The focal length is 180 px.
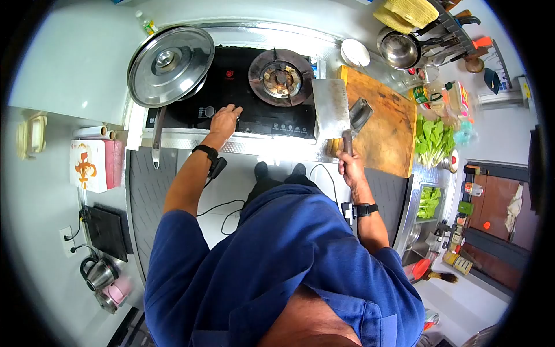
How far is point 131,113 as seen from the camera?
0.571 meters

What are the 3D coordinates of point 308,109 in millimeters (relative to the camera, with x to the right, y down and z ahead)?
(140, -235, 650)

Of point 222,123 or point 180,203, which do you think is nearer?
point 180,203

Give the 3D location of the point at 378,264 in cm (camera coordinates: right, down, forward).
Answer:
(17.6, 15.6, 22.4)

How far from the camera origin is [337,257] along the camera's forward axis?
22.8cm

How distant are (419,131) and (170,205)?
1.051 metres

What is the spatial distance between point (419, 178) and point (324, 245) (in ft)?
2.971

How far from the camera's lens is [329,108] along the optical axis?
0.501m

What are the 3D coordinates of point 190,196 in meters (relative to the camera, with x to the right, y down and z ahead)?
(-0.176, 0.058, 0.350)

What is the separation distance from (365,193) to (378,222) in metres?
0.093

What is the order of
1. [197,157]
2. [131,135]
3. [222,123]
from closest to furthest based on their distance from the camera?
[197,157], [222,123], [131,135]

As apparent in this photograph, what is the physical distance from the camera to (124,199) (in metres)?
0.592

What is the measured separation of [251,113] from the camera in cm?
62.8

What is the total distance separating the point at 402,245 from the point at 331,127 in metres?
0.848

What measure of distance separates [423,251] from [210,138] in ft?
4.844

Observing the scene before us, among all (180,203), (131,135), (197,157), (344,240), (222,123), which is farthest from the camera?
(131,135)

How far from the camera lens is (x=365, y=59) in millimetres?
602

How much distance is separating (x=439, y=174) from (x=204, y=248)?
4.213 feet

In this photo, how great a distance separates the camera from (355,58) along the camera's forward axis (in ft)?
2.052

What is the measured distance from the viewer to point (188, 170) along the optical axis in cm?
37.0

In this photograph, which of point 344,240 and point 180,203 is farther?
point 180,203

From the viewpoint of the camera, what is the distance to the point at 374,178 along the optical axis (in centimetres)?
116.7
